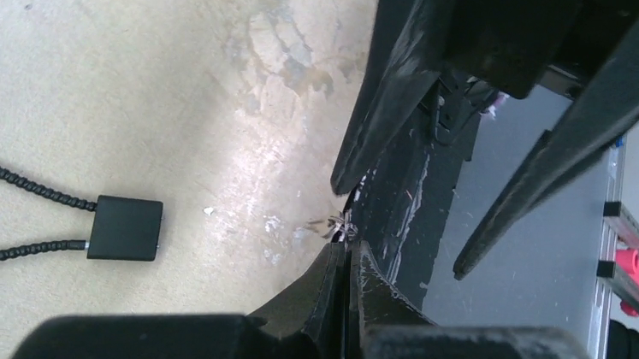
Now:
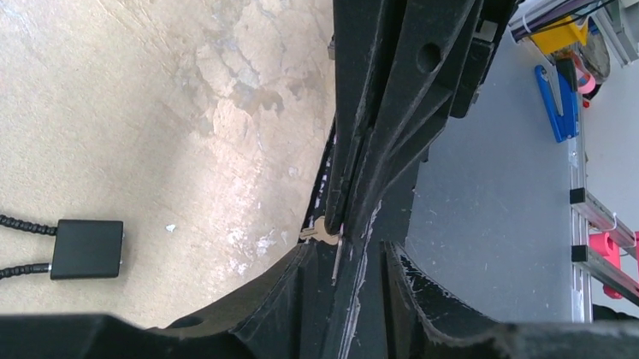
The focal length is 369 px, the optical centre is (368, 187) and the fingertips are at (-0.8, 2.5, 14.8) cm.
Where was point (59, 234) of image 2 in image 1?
[98, 211]
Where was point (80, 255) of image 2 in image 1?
[119, 235]
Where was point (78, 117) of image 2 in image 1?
[123, 83]
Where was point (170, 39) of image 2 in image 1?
[224, 4]
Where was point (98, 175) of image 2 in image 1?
[140, 149]
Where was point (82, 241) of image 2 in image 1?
[122, 221]
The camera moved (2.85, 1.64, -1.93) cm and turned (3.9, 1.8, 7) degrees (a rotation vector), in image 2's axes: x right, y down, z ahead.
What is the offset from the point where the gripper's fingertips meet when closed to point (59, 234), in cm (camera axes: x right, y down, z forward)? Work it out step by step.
In image 1: (98, 211)
Lens distortion: small
With the camera's turn undone = (98, 211) rotated by (-3.9, -1.8, -7) degrees = (84, 272)
Shift in y = 272 - 234 = 38 px
Pixels from centre = 272 - 187 = 85 px
Depth = (focal length * move down - pixels from centre * move ahead) / shift = (369 * 1.64 - 85 * (-1.93)) / 38 = (605.16 - (-164.05)) / 38 = 769.21 / 38 = 20.2 cm
Right of the camera ≈ -17.2 cm
Down from the camera ≈ 2.6 cm
From the fingertips = (right, down, depth) - fingertips = (-17.2, 2.6, 20.2) - (-0.8, 2.5, 14.8) = (-16.4, 0.1, 5.4) cm
Between the fingers? no
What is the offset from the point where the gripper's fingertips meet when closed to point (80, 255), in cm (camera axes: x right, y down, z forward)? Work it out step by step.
In image 1: (119, 235)
Lens distortion: small
With the camera's turn undone = (119, 235) rotated by (-3.9, -1.8, -7) degrees = (108, 294)
Shift in y = 294 - 255 = 39 px
Pixels from centre = 294 - 187 = 107 px
Depth = (focal length * move down - pixels from centre * move ahead) / shift = (369 * 1.64 - 107 * (-1.93)) / 39 = (605.16 - (-206.51)) / 39 = 811.67 / 39 = 20.8 cm
Right of the camera ≈ -16.4 cm
Down from the camera ≈ 3.9 cm
From the fingertips = (right, down, depth) - fingertips = (-16.4, 3.9, 20.8) - (-0.8, 2.5, 14.8) = (-15.6, 1.4, 6.0) cm
Between the fingers? no
